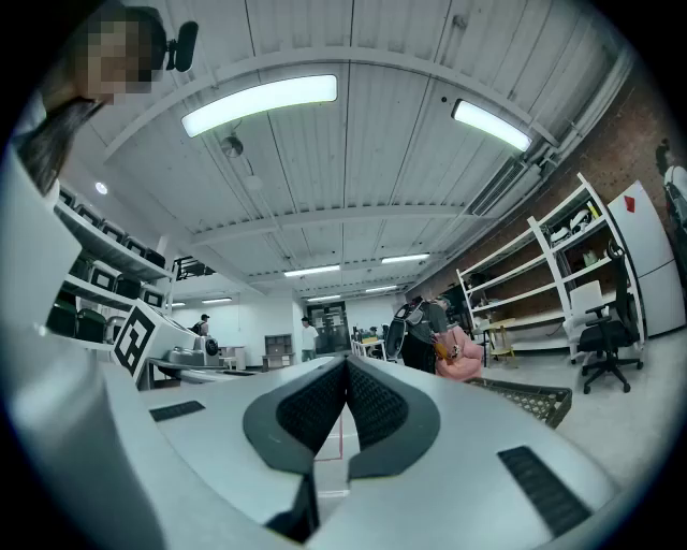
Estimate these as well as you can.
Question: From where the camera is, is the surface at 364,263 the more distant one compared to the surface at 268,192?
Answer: Yes.

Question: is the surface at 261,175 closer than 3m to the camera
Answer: Yes.

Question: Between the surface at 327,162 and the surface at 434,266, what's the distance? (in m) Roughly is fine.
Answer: 4.7m.

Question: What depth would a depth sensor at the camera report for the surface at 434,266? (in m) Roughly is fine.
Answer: 5.0m.

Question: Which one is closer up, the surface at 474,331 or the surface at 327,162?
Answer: The surface at 327,162.

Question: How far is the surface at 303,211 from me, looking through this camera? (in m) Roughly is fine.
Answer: 2.4m.

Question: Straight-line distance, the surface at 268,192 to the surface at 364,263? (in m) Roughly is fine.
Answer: 3.1m.

